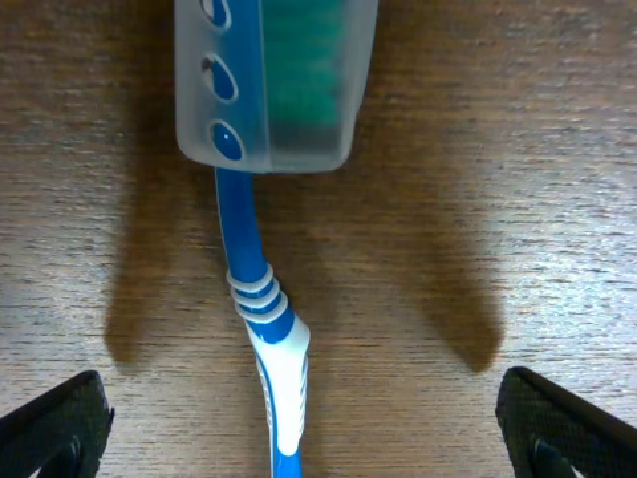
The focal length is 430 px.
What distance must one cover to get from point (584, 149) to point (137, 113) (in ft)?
0.248

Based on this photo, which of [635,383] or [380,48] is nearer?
[380,48]

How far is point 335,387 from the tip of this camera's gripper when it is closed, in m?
0.012

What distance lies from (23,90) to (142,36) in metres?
0.022

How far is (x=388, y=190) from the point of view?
7.8 cm

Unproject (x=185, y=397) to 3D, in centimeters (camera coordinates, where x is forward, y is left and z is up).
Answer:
(10.6, 3.3, -3.9)

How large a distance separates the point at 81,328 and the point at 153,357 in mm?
17

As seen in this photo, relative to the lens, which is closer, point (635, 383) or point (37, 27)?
point (37, 27)

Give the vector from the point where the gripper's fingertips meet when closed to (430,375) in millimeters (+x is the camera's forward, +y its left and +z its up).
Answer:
(8, -30, 2)

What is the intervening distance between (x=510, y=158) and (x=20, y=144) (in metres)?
0.084

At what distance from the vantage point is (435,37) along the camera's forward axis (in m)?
0.065

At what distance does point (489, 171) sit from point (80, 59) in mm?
69

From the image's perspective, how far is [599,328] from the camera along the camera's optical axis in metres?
0.097

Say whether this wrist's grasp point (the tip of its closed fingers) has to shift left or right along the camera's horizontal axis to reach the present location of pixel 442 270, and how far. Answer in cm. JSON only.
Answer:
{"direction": "right", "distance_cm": 2.8}

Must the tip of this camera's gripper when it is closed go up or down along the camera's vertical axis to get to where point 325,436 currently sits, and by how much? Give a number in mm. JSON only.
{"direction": "down", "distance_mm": 19}

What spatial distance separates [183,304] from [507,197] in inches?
2.65

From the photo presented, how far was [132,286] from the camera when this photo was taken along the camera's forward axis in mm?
87

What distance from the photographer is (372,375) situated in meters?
0.103

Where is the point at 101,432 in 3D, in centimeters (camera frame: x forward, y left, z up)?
(9.2, 4.7, -4.2)

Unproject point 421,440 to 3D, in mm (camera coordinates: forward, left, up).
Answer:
(117, -28, -54)

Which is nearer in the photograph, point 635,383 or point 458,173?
point 458,173

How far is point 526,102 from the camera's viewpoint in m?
0.070

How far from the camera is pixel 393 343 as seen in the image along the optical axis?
0.097 meters

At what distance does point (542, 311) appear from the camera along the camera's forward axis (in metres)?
0.093

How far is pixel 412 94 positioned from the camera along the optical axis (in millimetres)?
69
